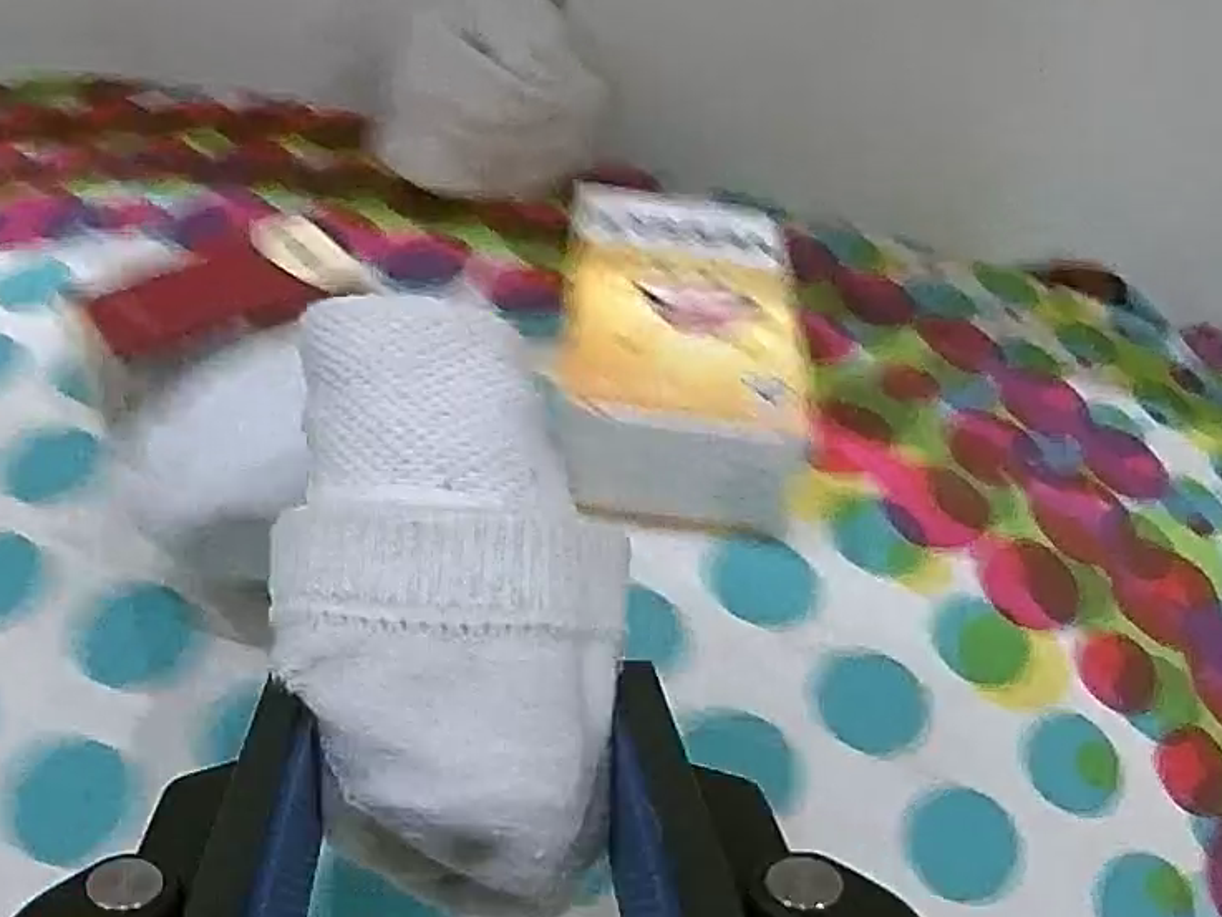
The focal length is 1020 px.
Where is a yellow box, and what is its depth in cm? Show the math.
Pixel: (683, 334)
Endpoints: (552, 344), (812, 379)
Span in the image = √((812 - 552)² + (379 - 344)²) = 262 px
Physical span ≈ 5.5 cm
Depth = focal length × physical span / span in the image = 1020 × 5.5 / 262 = 21.4 cm
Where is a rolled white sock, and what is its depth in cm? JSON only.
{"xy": [435, 599], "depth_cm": 10.8}
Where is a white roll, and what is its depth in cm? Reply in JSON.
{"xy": [493, 85], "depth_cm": 27.4}
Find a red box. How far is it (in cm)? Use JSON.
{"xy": [203, 300], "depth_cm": 20.9}
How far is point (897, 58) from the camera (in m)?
0.285
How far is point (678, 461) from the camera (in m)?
0.198
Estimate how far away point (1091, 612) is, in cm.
19.8
